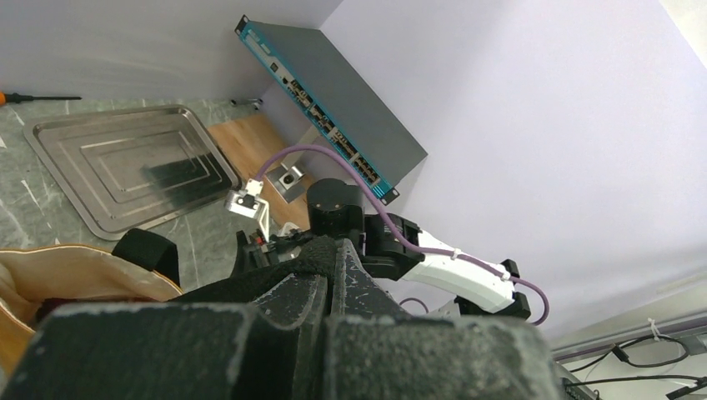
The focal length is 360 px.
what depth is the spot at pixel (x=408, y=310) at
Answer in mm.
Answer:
1066 mm
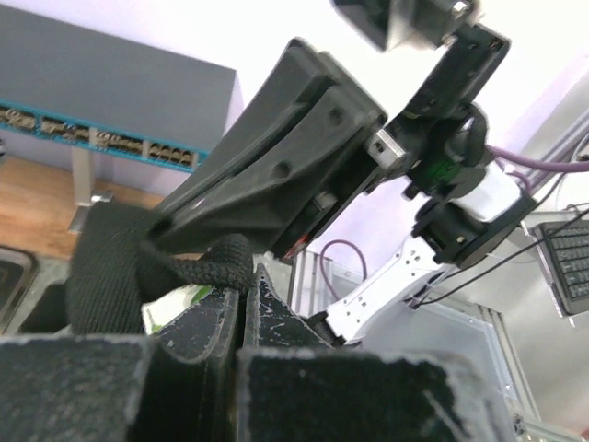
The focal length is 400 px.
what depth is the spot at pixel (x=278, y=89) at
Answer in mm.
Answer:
186 mm
